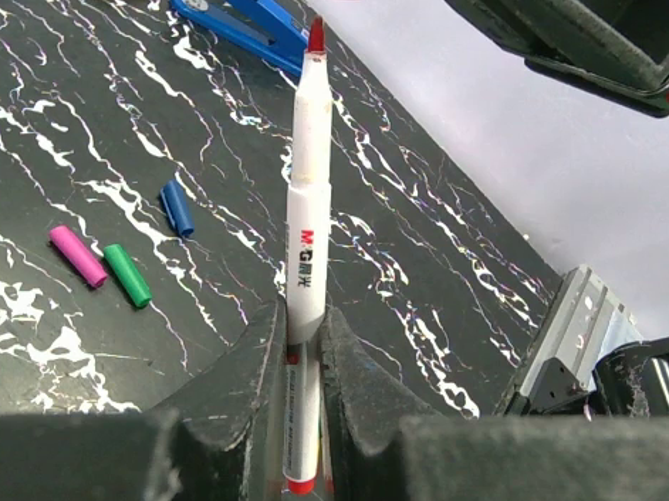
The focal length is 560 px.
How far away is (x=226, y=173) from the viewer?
0.444m

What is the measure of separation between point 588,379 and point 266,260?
366 mm

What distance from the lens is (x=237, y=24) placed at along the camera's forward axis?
545mm

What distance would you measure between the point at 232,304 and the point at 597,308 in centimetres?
47.5

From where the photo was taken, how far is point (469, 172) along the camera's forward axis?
2.340 feet

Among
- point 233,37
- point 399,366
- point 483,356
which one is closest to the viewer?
point 399,366

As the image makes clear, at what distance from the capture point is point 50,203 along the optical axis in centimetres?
34.2

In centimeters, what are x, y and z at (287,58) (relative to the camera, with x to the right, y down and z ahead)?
(-4.8, -19.5, 56.6)

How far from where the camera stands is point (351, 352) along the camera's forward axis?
0.363ft

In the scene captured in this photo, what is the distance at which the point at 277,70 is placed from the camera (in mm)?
564

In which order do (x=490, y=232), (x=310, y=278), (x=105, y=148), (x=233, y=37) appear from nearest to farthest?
(x=310, y=278) → (x=105, y=148) → (x=233, y=37) → (x=490, y=232)

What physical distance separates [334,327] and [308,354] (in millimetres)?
16

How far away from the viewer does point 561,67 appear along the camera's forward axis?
0.458ft

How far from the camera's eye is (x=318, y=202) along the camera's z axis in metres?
0.126

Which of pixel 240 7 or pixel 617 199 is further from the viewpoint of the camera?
pixel 617 199

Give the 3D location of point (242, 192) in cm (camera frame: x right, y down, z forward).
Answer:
(-7.4, -4.6, 44.3)

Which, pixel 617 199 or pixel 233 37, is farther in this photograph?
pixel 617 199

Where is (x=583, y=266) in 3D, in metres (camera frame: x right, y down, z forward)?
(0.304, 0.019, 0.693)

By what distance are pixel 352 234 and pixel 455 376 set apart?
147 millimetres

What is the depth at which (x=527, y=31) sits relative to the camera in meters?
0.135

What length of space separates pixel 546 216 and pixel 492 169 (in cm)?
8.6

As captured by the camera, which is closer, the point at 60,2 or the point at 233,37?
the point at 60,2

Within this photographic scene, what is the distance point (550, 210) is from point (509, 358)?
0.240 m
